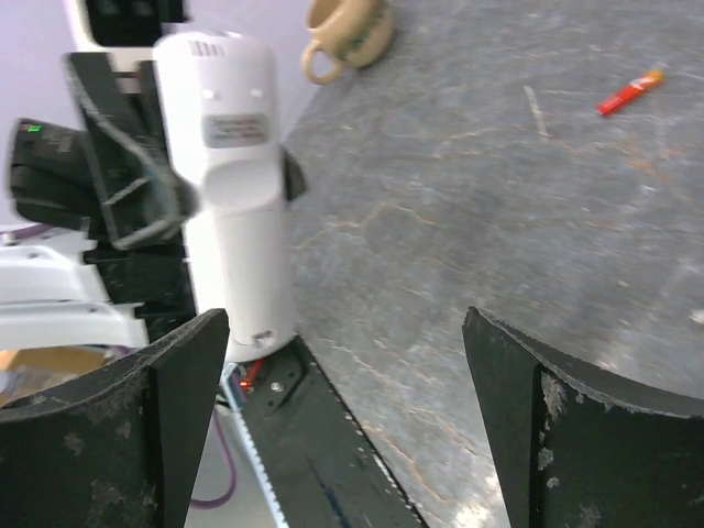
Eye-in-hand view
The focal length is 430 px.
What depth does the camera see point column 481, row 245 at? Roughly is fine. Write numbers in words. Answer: thirty-six centimetres
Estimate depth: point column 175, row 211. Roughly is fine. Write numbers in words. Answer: seventeen centimetres
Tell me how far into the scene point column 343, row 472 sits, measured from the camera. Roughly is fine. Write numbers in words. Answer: thirty-seven centimetres
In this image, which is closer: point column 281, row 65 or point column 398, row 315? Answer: point column 398, row 315
